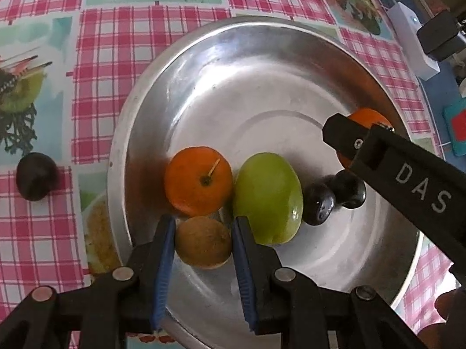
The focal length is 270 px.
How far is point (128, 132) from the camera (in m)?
0.128
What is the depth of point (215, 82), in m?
0.178
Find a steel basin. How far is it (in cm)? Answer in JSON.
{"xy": [240, 71], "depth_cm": 18.5}
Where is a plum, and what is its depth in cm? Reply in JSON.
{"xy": [36, 176], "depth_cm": 12.4}
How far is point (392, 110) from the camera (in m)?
0.186
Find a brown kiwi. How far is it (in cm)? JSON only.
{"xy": [203, 241], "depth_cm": 10.8}
